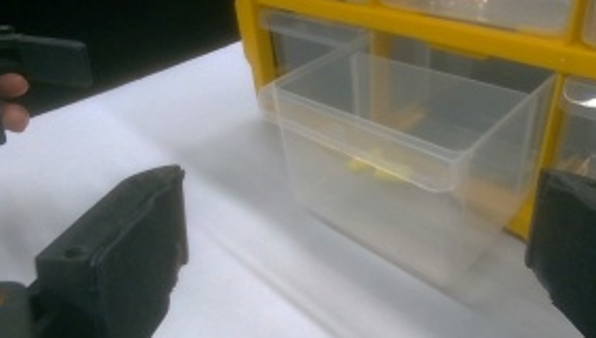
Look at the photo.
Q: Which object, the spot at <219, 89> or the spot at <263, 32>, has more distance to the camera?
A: the spot at <219, 89>
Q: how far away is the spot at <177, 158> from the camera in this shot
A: 39.5 cm
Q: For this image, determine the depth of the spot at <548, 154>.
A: 23.5 cm
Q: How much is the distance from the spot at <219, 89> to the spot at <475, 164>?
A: 36.6 cm
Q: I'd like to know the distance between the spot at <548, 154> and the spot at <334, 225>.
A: 13.5 cm
